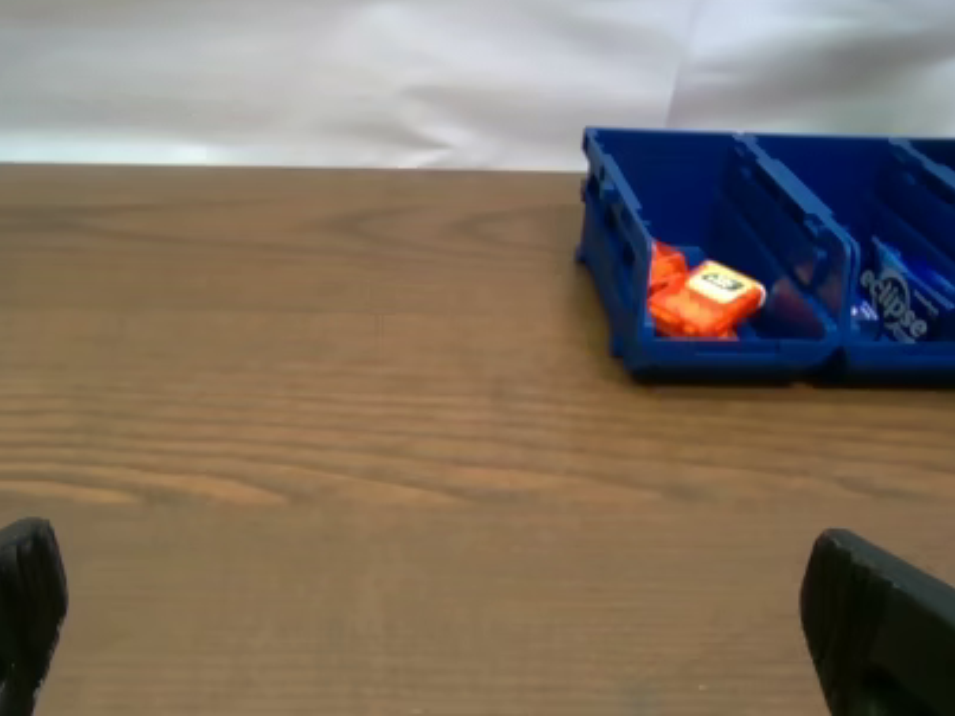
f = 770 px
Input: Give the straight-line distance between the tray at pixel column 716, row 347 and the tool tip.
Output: 315 millimeters
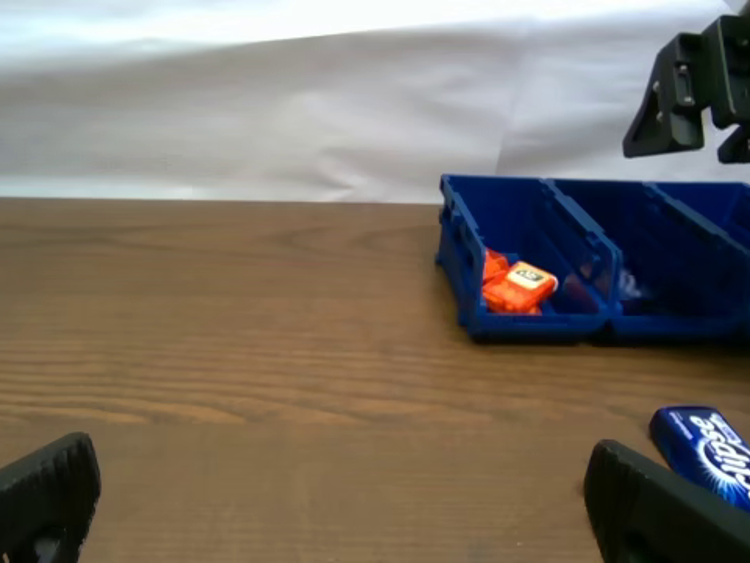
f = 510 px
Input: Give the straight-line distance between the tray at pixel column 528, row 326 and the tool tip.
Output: 317 millimeters
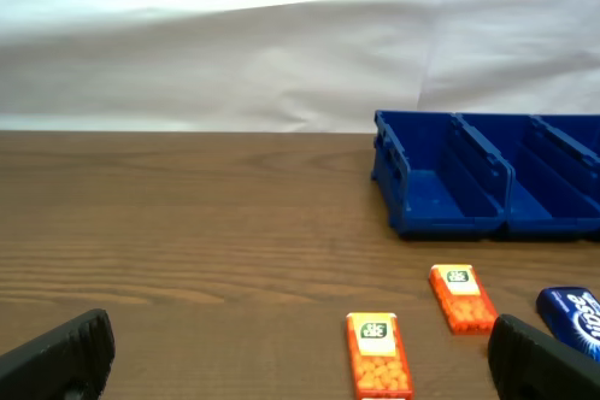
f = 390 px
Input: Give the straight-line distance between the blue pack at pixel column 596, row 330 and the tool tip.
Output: 287 millimeters
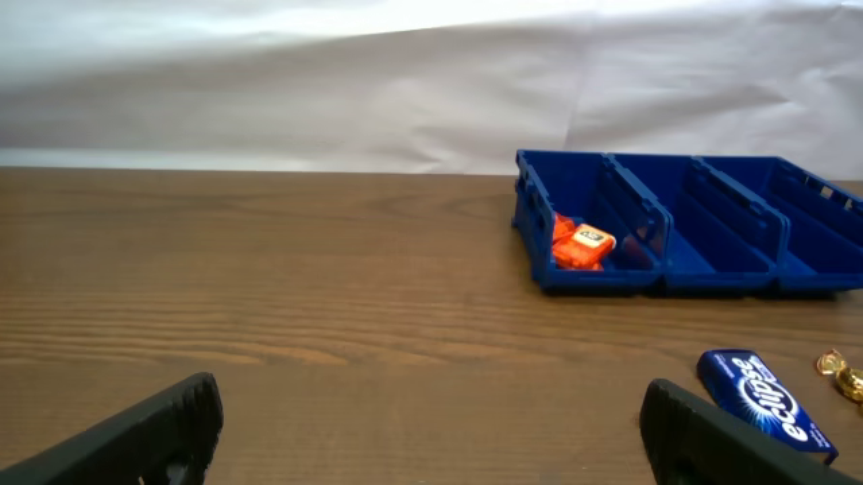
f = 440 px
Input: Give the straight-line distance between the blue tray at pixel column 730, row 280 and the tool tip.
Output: 386 millimeters
